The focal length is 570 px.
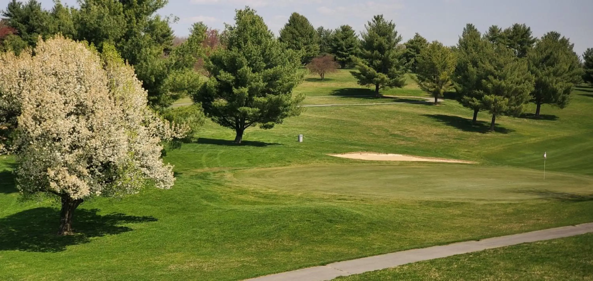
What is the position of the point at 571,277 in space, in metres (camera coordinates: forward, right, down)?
(15.87, 7.66, 3.82)

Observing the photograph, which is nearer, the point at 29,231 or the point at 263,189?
the point at 29,231

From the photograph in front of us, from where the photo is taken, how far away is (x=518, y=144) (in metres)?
67.8

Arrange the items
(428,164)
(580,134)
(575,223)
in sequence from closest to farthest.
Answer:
(575,223), (428,164), (580,134)

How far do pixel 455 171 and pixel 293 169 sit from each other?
1218 centimetres

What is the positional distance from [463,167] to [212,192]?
22006 mm

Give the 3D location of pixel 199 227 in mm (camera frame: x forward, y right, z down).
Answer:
(25828, -4418, 3925)

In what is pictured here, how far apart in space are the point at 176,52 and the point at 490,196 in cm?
2302

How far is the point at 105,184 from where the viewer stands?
23844mm

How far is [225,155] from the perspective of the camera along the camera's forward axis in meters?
51.4

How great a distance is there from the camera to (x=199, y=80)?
43.3 meters

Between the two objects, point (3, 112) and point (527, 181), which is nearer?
point (3, 112)

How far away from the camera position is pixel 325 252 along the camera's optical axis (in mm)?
21297

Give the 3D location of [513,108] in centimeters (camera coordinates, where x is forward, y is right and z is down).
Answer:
(7744, 2957, -440)

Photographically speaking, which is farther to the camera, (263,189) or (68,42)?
(263,189)

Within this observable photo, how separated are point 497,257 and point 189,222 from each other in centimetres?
1441

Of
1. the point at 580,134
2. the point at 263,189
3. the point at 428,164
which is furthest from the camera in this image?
the point at 580,134

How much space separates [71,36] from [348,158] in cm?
2695

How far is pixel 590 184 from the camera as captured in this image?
3669 cm

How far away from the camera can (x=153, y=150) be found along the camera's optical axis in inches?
975

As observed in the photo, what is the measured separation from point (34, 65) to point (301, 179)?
19399mm

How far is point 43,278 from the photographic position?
19.5 metres

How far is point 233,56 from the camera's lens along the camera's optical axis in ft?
184
